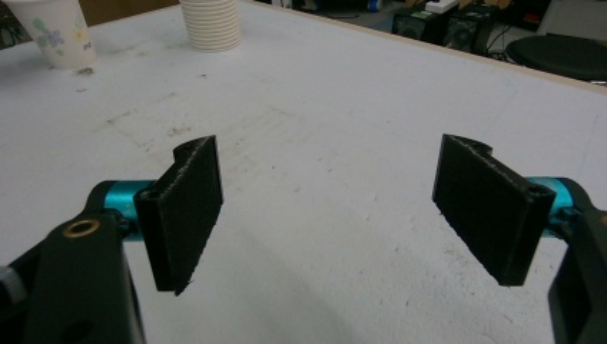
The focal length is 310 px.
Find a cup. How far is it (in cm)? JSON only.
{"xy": [209, 15], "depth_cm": 39.5}
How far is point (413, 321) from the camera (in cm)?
15.6
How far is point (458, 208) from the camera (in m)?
0.103
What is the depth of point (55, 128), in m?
0.294
